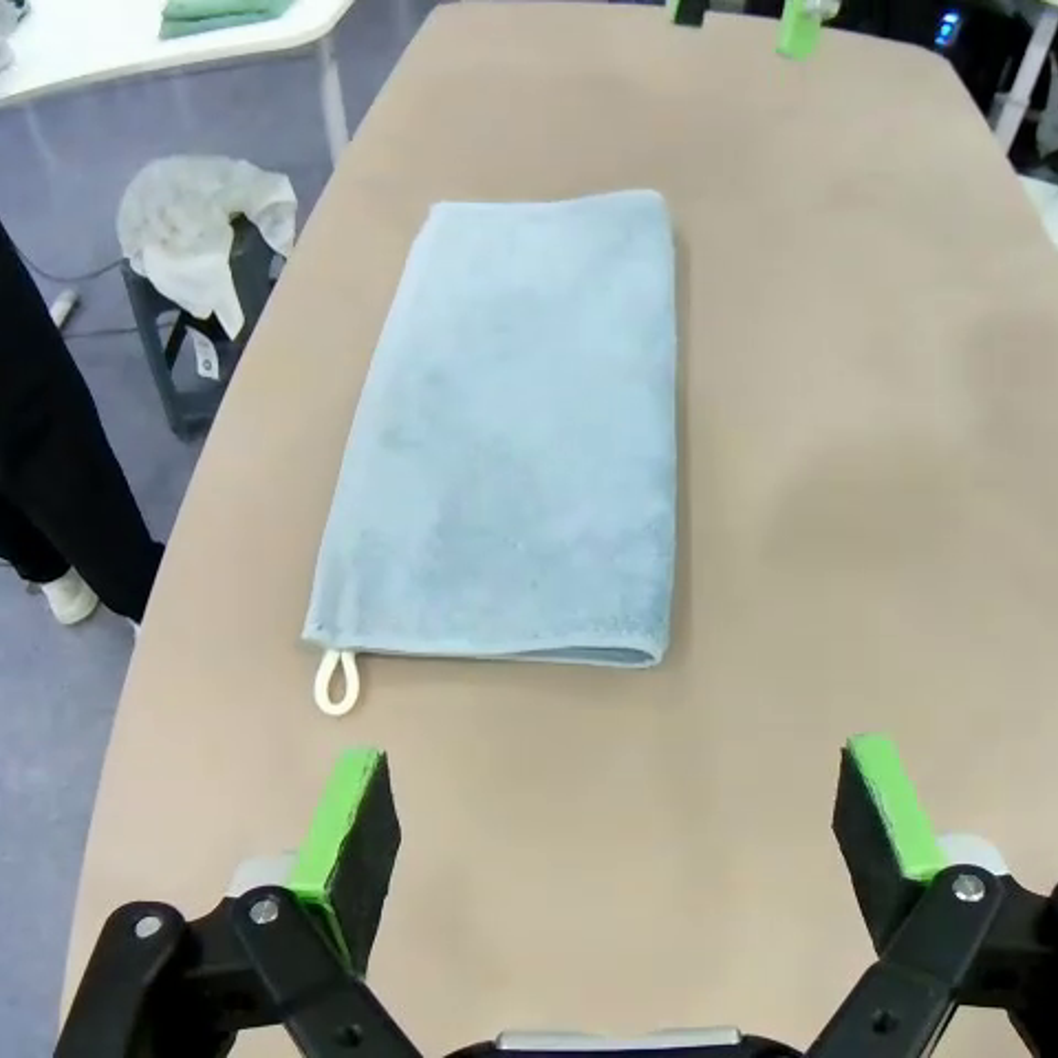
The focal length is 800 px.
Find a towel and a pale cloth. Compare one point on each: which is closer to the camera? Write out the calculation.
Towel: at (510, 430), depth ≈ 43.5 cm
Pale cloth: at (201, 221), depth ≈ 117.3 cm
Comparison: 43.5 < 117.3
Closer: towel
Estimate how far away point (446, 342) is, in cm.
46.9
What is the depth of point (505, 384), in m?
0.453
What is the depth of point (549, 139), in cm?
59.6
